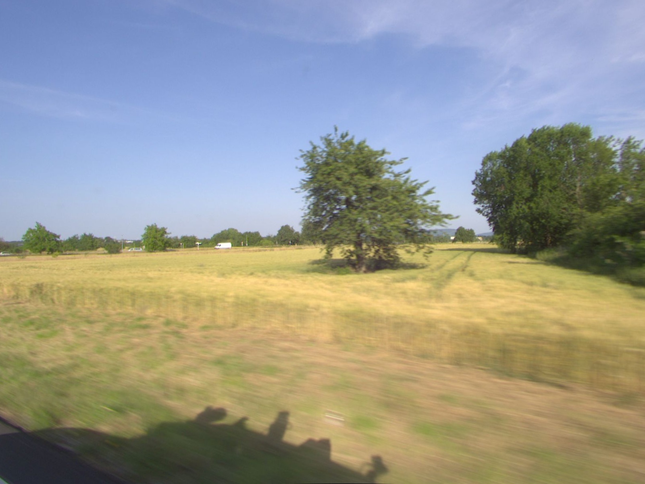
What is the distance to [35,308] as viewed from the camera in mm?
11061

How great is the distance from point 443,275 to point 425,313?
44.8ft

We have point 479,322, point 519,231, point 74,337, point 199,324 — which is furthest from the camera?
point 519,231

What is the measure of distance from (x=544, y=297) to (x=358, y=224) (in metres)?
12.8

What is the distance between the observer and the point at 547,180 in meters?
43.5

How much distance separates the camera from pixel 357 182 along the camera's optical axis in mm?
22895

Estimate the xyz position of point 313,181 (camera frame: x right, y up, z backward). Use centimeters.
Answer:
(-46, 330, -2263)

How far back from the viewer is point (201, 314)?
9.28 metres

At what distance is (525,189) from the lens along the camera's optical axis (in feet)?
148

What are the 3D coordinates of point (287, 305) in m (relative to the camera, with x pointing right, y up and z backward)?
(-0.69, -1.22, -8.00)

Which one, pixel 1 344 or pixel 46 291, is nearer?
pixel 1 344

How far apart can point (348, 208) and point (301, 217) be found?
9.60 feet

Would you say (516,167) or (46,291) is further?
(516,167)

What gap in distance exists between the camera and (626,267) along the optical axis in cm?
1612

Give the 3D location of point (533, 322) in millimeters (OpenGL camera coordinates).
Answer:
(3559, -1296, -6471)

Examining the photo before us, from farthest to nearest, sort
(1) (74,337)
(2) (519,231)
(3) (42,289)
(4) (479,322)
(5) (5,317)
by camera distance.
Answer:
(2) (519,231)
(3) (42,289)
(5) (5,317)
(1) (74,337)
(4) (479,322)

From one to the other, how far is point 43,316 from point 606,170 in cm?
4101

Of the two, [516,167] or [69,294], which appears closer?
[69,294]

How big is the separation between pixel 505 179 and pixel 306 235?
32.3m

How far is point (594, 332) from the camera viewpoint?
5.68 m

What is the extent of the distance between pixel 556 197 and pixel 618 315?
4462 cm

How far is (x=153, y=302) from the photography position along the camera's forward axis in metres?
10.3

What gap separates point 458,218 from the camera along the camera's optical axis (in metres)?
23.9
